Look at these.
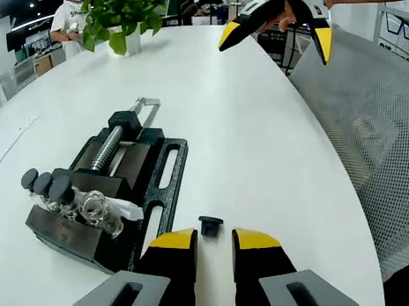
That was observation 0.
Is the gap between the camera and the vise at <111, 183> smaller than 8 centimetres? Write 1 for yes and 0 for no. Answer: 0
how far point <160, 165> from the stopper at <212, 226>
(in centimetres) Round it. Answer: 8
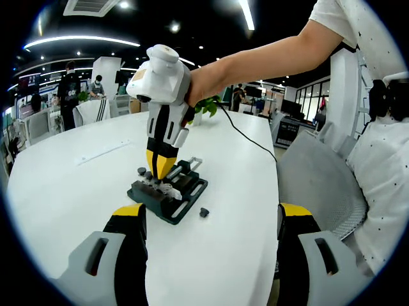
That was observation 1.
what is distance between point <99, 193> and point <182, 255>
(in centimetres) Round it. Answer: 23
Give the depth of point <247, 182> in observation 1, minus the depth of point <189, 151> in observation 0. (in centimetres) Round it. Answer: 16
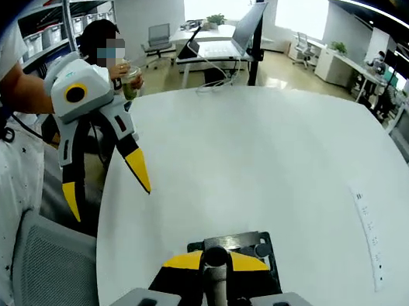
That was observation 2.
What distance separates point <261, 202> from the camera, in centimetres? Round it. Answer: 28
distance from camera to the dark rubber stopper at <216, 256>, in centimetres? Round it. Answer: 11
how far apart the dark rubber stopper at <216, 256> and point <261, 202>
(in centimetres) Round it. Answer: 20
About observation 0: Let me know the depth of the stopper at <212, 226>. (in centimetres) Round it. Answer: 13
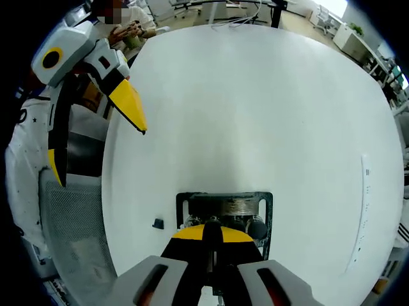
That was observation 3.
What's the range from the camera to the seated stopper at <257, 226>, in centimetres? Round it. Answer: 12
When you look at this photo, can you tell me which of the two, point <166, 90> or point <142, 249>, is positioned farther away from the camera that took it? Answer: point <166, 90>
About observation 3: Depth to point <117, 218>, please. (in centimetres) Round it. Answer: 20
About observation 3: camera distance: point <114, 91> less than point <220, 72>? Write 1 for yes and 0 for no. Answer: 1
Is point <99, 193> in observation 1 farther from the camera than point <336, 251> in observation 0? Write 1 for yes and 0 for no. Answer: 1
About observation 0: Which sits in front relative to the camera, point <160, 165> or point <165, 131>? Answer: point <160, 165>
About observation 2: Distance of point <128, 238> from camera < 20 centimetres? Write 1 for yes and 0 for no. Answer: 0
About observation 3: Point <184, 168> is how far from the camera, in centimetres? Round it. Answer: 20
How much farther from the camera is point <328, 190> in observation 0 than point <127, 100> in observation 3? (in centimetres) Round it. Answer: 7
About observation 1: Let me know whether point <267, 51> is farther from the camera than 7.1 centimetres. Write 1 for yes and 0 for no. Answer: 1
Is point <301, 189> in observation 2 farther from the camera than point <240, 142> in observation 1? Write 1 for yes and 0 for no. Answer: 0
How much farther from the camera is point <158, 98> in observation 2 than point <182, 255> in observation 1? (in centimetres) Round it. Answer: 38
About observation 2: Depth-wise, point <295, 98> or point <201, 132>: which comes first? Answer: point <201, 132>
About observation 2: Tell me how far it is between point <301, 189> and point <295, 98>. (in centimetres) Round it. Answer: 39
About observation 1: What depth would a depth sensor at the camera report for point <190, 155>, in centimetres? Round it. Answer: 48
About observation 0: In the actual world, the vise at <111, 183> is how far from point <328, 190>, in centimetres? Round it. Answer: 19
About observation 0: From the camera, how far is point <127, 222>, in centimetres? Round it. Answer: 12
